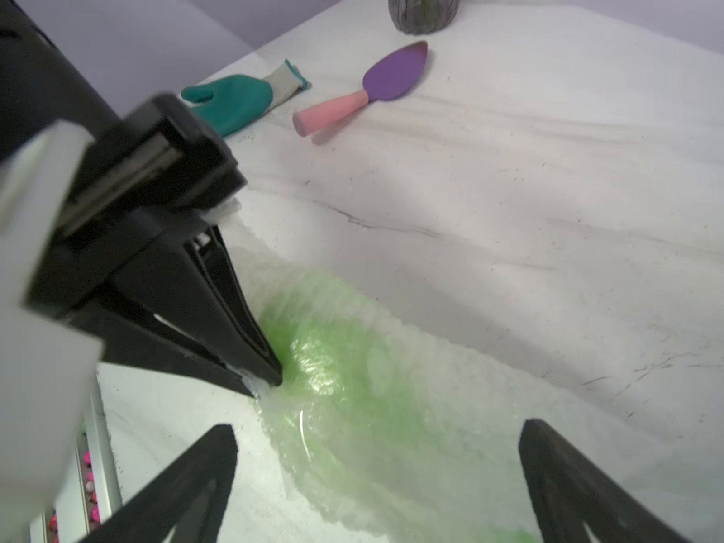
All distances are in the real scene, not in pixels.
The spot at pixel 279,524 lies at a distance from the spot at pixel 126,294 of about one hundred ninety-one millimetres.
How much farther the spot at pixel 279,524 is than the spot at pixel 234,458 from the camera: one hundred eleven millimetres.
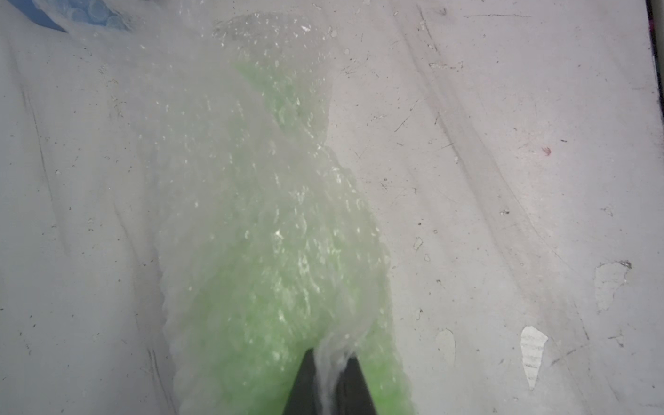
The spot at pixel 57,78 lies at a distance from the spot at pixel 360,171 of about two hundred eighty-one millimetres.
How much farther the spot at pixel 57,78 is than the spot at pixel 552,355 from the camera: ninety-five millimetres.
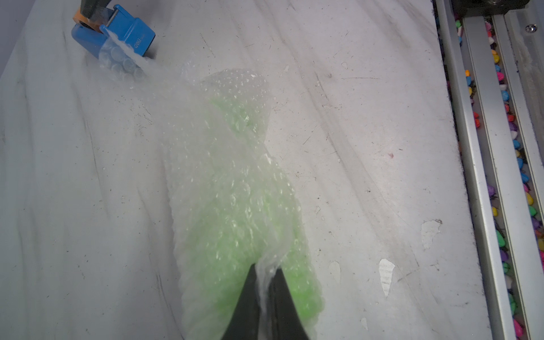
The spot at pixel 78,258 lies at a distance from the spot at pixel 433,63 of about four hundred eighty-five millimetres.
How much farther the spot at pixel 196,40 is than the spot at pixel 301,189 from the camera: eighty millimetres.
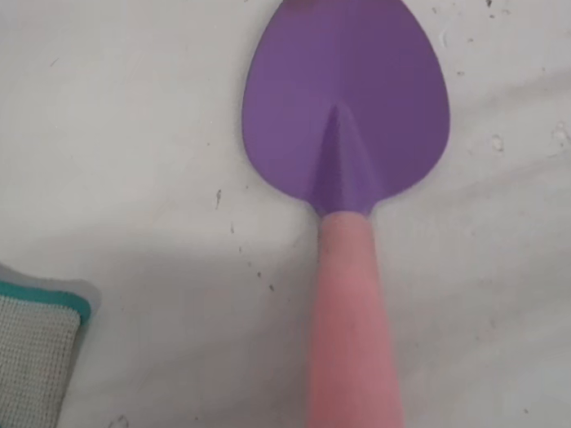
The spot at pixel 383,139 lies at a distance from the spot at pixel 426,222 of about thirty millimetres.
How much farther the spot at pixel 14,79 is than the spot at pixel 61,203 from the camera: thirty-six millimetres.
